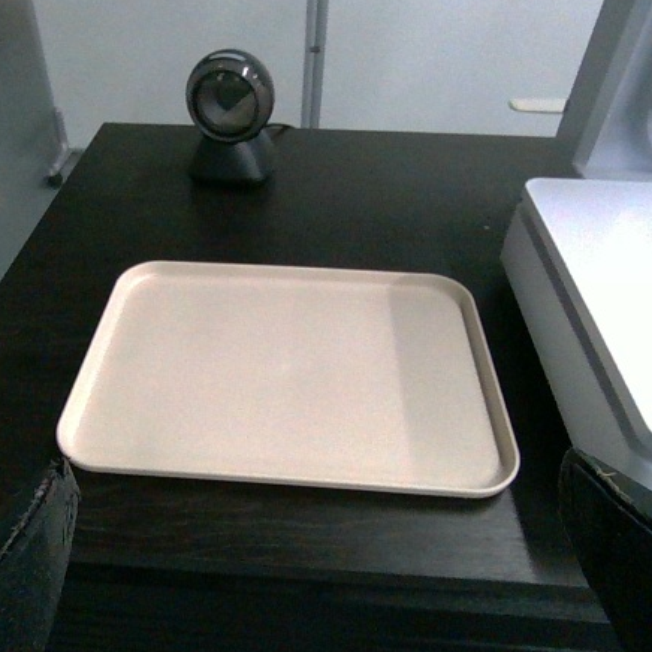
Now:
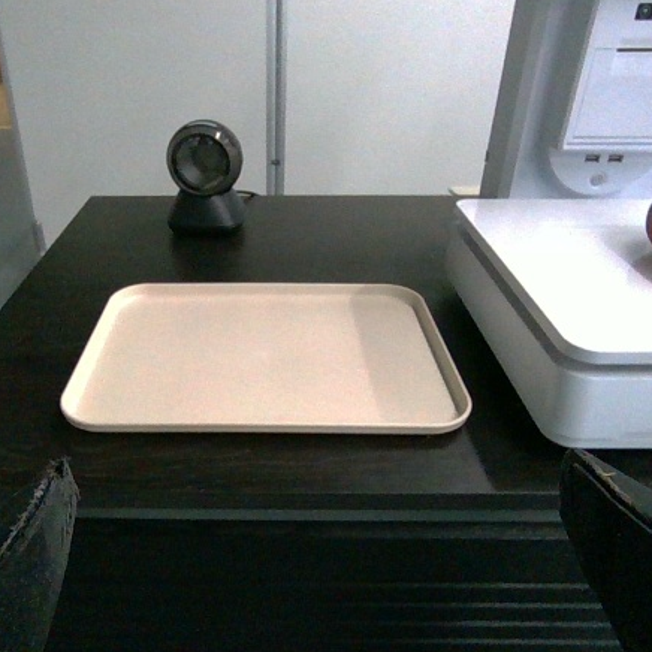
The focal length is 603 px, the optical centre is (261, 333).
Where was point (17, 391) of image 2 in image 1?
[13, 403]
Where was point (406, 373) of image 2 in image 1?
[446, 404]
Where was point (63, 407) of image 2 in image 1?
[59, 435]
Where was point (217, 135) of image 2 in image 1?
[244, 71]
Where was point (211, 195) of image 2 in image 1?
[237, 141]
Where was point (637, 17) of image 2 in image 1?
out of view
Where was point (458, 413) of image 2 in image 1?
[502, 470]
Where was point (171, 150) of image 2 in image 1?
[191, 86]
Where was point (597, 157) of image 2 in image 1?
out of view
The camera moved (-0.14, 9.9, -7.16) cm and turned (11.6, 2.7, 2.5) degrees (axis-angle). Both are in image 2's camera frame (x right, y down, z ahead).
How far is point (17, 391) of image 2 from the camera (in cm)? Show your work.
Same point in image 1: (13, 403)
Lens distortion: small
Without the rotation = (13, 403) rotated by (-11.6, -2.7, -2.5) degrees = (-28, 547)
Parallax in y = 547 - 391 = 156 px
Pixels from centre = 547 - 333 = 214 px
Depth = (focal length × move down - pixels from centre × move ahead) / parallax = (603 × 9.9 - 214 × (-7.16)) / 156 = (5969.7 - (-1532.24)) / 156 = 7501.94 / 156 = 48.1 cm
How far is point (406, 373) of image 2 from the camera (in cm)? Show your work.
Same point in image 1: (446, 404)
Lens distortion: small
Without the rotation = (446, 404) rotated by (-11.6, -2.7, -2.5) degrees = (428, 523)
Parallax in y = 523 - 373 = 150 px
Pixels from centre = 523 - 333 = 190 px
Depth = (focal length × move down - pixels from centre × move ahead) / parallax = (603 × 9.9 - 190 × (-7.16)) / 150 = (5969.7 - (-1360.4)) / 150 = 7330.1 / 150 = 48.9 cm
